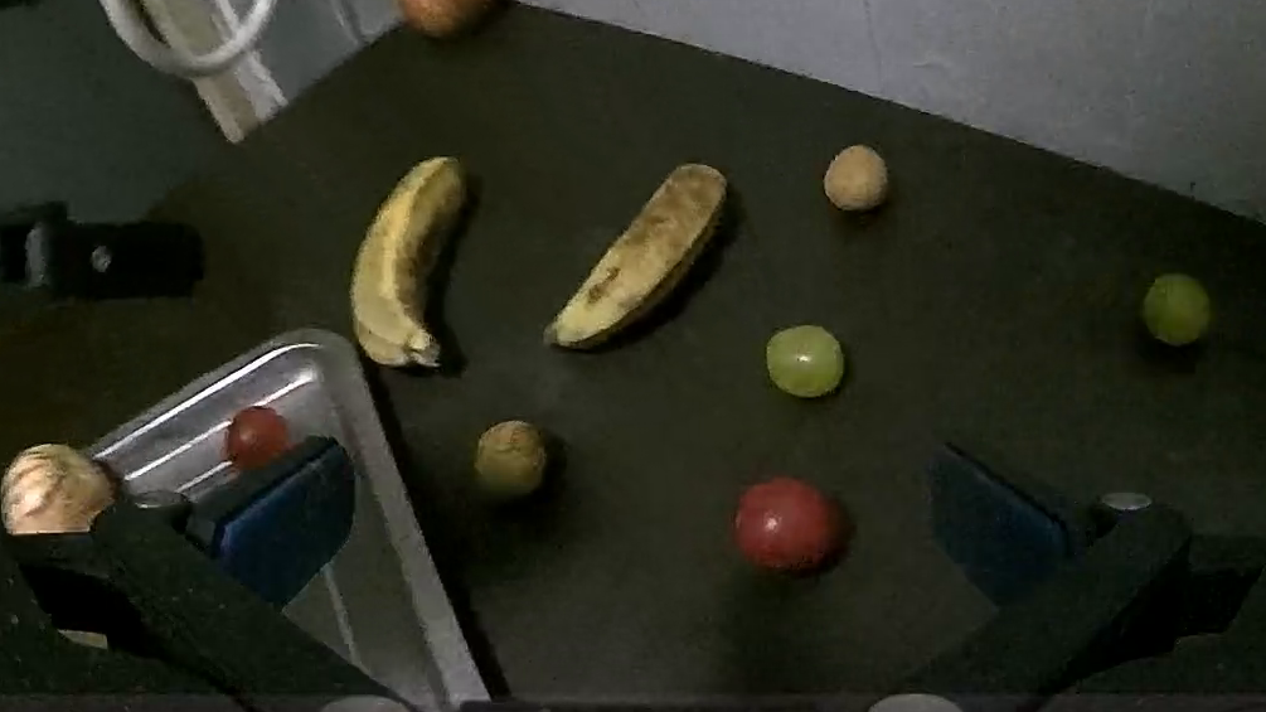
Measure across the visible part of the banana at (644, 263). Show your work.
Actual size: about 9.6 cm
Endpoints: (575, 348), (719, 173)
Size in the image = sqrt((719 - 575)^2 + (348 - 173)^2) = 227 px
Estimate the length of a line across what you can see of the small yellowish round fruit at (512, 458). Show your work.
Actual size: about 2.8 cm
Endpoints: (512, 421), (512, 499)
Size in the image = 499 - 421 = 78 px
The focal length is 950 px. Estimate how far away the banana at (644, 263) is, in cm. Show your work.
Distance = focal length * actual size / size in the image = 950 * 9.6 / 227 = 40.2 cm
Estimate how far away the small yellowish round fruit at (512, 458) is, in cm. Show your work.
Distance = focal length * actual size / size in the image = 950 * 2.8 / 78 = 34.1 cm
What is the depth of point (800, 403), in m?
0.334
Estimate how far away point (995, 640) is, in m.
0.067
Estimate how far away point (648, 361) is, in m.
0.370
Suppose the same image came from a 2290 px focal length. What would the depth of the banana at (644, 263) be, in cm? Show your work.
Distance = focal length * actual size / size in the image = 2290 * 9.6 / 227 = 96.8 cm
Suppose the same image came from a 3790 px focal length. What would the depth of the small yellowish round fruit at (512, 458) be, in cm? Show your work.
Distance = focal length * actual size / size in the image = 3790 * 2.8 / 78 = 136.1 cm
